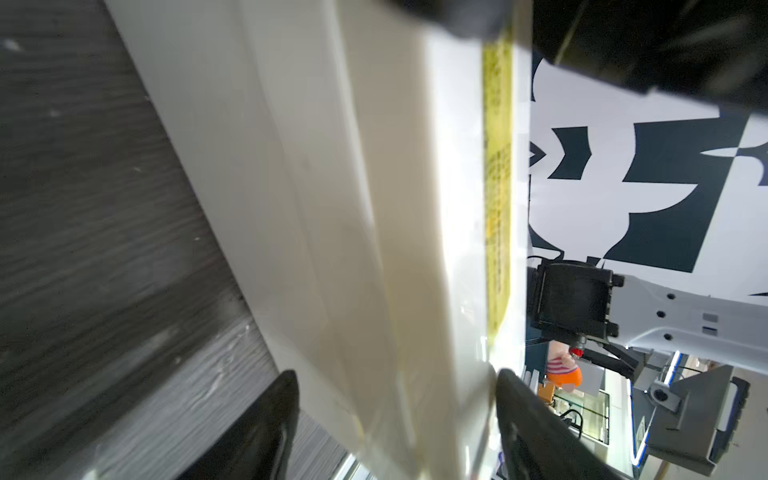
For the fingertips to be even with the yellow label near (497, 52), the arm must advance 0.4 inches.
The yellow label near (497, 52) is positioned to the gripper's right.
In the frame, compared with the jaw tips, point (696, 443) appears lower.
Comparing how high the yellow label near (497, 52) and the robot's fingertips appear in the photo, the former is higher.
